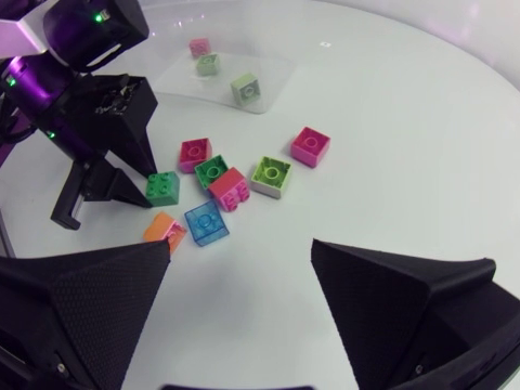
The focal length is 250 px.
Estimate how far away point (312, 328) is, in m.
0.18
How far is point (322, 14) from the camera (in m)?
0.47
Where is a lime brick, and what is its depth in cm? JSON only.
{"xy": [271, 177], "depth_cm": 24.8}
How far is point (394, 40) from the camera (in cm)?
38.2
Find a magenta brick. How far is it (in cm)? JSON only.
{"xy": [310, 145], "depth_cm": 25.8}
